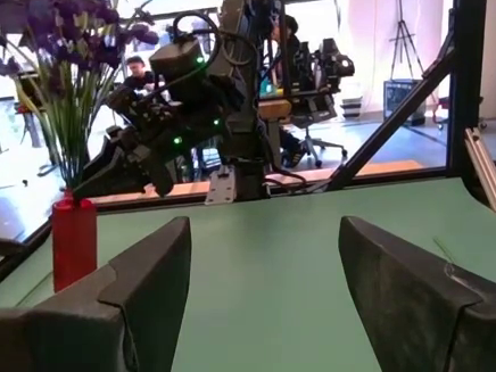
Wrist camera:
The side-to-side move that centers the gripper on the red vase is nineteen centimetres left.
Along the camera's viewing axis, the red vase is forty-three centimetres out.
